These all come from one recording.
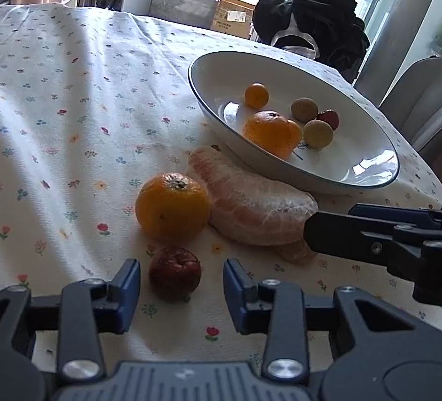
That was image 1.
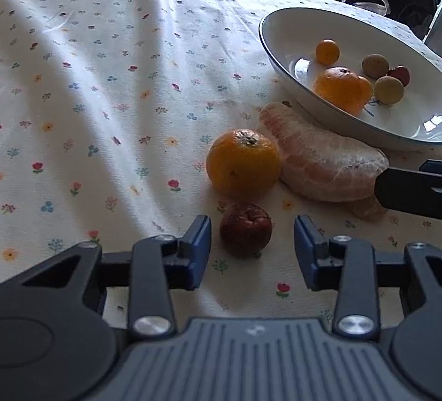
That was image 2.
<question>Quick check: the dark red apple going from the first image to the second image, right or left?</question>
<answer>Right.</answer>
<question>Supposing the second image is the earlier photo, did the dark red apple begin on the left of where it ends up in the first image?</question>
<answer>No.</answer>
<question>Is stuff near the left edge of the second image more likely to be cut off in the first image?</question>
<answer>Yes.</answer>
